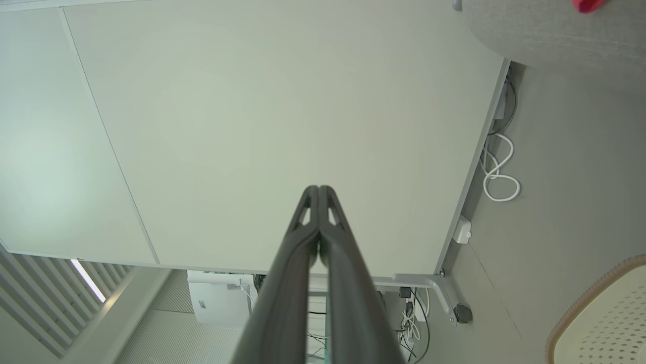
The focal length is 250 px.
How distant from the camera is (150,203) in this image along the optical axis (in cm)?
88.1

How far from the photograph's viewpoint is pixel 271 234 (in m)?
0.933

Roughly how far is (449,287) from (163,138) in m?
1.215

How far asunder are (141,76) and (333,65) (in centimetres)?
52.5

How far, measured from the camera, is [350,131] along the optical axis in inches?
28.45

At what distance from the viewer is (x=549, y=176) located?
1.839ft

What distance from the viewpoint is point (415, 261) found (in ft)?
3.203

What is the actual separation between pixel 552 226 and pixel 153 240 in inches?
50.58

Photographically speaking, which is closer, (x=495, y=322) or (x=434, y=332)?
(x=495, y=322)

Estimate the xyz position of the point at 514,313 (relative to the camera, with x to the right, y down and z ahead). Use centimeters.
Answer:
(53.6, 37.0, 65.6)

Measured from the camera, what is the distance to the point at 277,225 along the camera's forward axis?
2.979 feet

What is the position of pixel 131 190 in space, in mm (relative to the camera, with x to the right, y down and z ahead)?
(-667, 38, 855)

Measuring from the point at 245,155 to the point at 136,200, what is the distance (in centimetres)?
47.0

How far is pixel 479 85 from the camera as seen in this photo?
645 millimetres

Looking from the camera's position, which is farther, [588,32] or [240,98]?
[240,98]

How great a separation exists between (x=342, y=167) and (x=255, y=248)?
0.491 m

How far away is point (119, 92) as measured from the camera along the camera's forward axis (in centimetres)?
68.4

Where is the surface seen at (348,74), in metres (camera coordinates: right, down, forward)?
(0.072, -0.277, 0.645)

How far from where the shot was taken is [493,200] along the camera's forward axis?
76.4cm

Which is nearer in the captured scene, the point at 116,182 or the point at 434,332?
the point at 116,182

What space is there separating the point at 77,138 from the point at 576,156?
53.35 inches

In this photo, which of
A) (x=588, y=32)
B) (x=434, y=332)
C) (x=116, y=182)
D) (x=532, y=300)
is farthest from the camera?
(x=434, y=332)

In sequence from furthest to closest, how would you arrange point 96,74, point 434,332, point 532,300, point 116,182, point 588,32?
point 434,332 → point 116,182 → point 96,74 → point 532,300 → point 588,32
